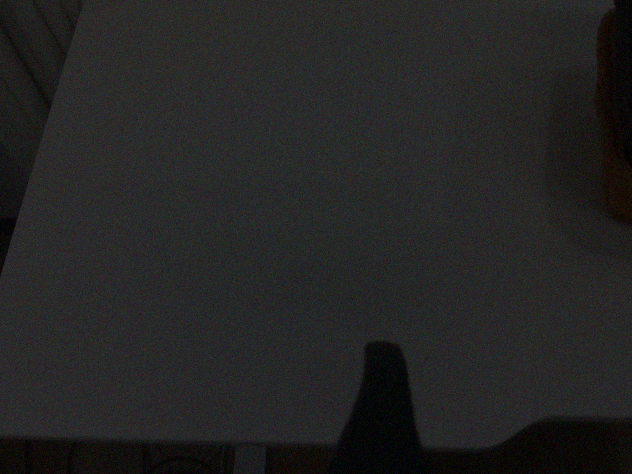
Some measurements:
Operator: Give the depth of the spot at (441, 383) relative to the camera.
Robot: 476 millimetres
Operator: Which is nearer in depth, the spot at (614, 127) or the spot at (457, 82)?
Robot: the spot at (614, 127)
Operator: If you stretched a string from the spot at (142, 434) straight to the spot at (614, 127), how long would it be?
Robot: 436 millimetres
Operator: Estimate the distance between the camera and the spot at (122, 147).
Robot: 580 millimetres
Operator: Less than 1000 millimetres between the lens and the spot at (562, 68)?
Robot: yep
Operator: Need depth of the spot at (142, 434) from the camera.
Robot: 463 millimetres
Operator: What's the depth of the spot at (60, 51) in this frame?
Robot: 699 millimetres
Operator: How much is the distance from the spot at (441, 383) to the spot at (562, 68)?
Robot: 350 millimetres
